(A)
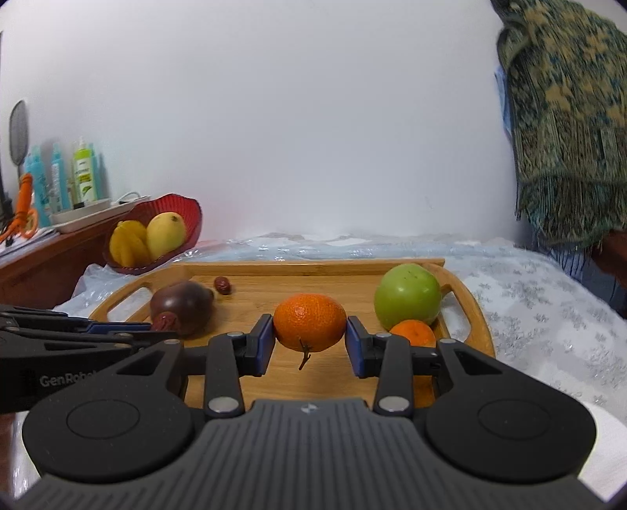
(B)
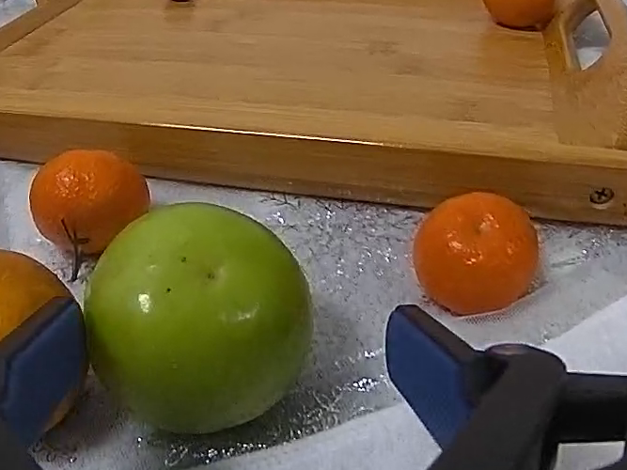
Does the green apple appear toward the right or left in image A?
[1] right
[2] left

[1]

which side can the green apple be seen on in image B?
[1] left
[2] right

[1]

